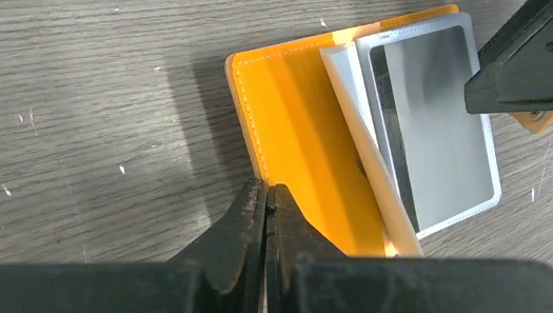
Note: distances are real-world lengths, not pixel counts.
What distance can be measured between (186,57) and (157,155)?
37 millimetres

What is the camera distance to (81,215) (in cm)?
14.7

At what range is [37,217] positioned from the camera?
0.460ft

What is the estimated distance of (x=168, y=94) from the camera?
16.1cm

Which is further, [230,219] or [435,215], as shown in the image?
[435,215]

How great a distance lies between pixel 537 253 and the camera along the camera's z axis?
11.42 inches

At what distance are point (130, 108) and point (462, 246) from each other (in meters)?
0.19

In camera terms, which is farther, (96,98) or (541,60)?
(541,60)

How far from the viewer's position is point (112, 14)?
150mm

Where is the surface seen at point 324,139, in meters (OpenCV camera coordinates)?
(0.019, -0.007, 0.180)

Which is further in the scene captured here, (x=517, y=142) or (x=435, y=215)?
(x=517, y=142)

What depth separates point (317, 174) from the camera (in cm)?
17.8

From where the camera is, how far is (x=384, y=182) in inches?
7.04

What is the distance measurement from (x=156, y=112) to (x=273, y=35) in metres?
0.06

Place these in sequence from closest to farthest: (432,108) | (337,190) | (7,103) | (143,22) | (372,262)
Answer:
(372,262)
(7,103)
(143,22)
(337,190)
(432,108)

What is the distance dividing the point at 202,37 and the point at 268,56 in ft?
0.08

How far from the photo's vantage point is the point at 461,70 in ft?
0.69

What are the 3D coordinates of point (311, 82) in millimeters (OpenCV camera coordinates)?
(13, -29, 176)

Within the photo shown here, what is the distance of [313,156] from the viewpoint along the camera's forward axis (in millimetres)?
176

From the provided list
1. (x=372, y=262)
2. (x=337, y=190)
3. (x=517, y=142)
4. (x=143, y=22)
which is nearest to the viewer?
(x=372, y=262)

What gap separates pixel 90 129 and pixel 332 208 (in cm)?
9.4

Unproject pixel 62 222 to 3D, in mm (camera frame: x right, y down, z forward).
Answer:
(-68, 21, 144)

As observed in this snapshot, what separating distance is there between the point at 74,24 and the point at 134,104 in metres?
0.03
